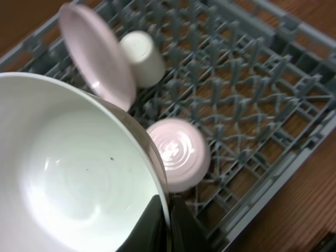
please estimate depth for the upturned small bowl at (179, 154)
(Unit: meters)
Around 0.331 m.
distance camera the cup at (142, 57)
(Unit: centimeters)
It's roughly 36.6 cm from the lens.
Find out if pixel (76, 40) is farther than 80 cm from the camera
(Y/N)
N.
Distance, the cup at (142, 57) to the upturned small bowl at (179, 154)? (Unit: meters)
Straight line: 0.166 m.
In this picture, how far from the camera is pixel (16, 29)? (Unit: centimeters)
I'd say 54.1 cm.
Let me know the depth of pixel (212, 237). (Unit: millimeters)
359 mm.
